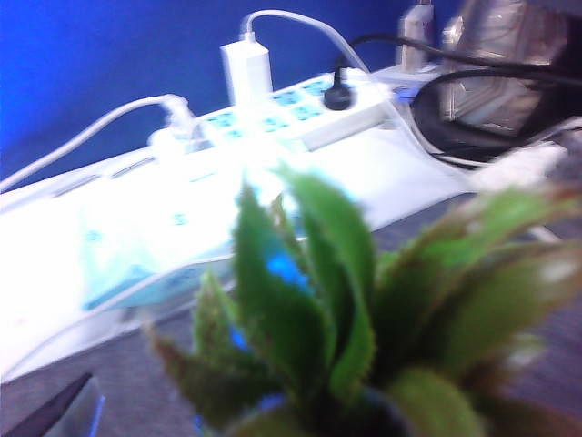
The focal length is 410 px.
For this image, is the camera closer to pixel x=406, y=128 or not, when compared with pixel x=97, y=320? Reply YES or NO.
NO

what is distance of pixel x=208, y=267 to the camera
0.305m

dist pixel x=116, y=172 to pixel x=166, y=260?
0.210m

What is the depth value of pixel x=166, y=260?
0.297m

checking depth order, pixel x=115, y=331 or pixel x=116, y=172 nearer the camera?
pixel x=115, y=331

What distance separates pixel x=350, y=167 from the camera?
0.441m

